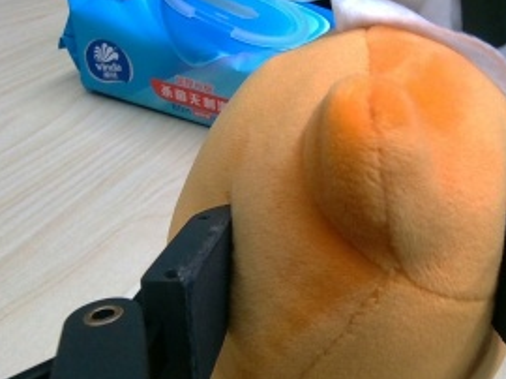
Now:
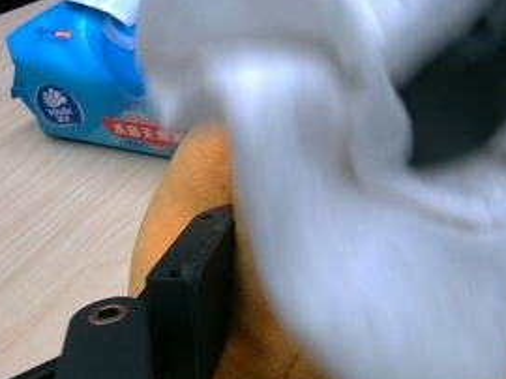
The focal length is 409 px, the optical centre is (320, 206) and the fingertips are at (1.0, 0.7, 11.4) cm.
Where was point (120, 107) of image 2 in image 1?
[173, 71]
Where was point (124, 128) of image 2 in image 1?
[172, 91]
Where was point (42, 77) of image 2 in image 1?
[96, 32]
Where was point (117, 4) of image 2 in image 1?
out of view
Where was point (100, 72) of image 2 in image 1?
[159, 33]
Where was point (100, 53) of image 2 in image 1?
[160, 16]
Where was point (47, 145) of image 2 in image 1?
[85, 99]
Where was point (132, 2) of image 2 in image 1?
out of view
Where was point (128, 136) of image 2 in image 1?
[174, 99]
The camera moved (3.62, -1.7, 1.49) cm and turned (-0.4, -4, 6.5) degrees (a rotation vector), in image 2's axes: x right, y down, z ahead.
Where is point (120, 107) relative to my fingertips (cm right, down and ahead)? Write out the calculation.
Match in image 1: (173, 71)
Lens distortion: small
Without the rotation = (173, 71) rotated by (0.4, 4, -6.5) degrees = (190, 87)
Disparity in x = 190 - 120 = 70 px
Pixels from centre = 190 - 320 = -130 px
Depth = (focal length * move right - pixels from centre * move ahead) / disparity = (409 * 3.62 - (-130) * 1.49) / 70 = (1480.58 - (-193.7)) / 70 = 1674.28 / 70 = 23.9 cm
Right of the camera = (x - centre x) * depth / focal length = (120 - 320) * 23.9 / 409 = -11.7 cm
Down from the camera = (y - centre y) * depth / focal length = (107 - 206) * 23.9 / 409 = -5.8 cm
Offset = (right, down, depth) - fingertips = (-11.7, -5.8, 23.9) - (1.0, 0.7, 11.4) = (-12.7, -6.5, 12.5) cm
Would the fingertips close on that exact spot? no
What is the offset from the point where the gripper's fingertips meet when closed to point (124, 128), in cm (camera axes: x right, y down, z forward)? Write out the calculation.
Match in image 1: (172, 91)
Lens distortion: small
Without the rotation = (172, 91) rotated by (0.4, 4, -6.5) degrees = (191, 106)
Disparity in x = 191 - 124 = 67 px
Pixels from centre = 191 - 320 = -129 px
Depth = (focal length * move right - pixels from centre * move ahead) / disparity = (409 * 3.62 - (-129) * 1.49) / 67 = (1480.58 - (-192.21)) / 67 = 1672.79 / 67 = 25.0 cm
Right of the camera = (x - centre x) * depth / focal length = (124 - 320) * 25.0 / 409 = -12.0 cm
Down from the camera = (y - centre y) * depth / focal length = (128 - 206) * 25.0 / 409 = -4.8 cm
Offset = (right, down, depth) - fingertips = (-12.0, -4.8, 25.0) - (1.0, 0.7, 11.4) = (-13.0, -5.5, 13.6) cm
Would the fingertips close on that exact spot? no
